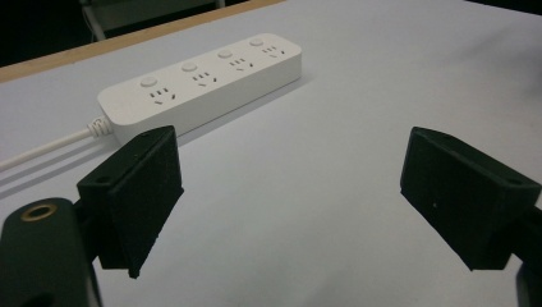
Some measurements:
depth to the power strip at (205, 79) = 26 cm.
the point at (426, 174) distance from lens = 9 cm.
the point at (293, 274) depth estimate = 16 cm.
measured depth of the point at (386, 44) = 38 cm.
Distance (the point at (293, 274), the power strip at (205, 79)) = 19 cm.
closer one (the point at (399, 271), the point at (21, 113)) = The point at (399, 271).
